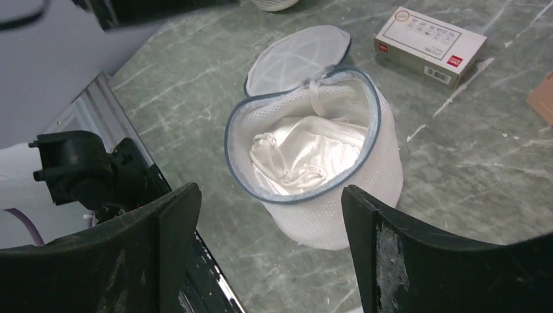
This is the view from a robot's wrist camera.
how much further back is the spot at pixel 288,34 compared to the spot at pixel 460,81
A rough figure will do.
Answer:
11 cm.
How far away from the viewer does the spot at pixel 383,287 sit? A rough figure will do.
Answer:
9 cm.
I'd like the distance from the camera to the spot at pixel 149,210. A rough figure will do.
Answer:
10 cm.
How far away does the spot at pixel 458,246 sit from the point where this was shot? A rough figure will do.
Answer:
6 cm.
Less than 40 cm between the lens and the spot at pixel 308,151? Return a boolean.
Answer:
True
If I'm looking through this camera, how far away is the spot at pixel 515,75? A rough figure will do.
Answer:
32 cm.
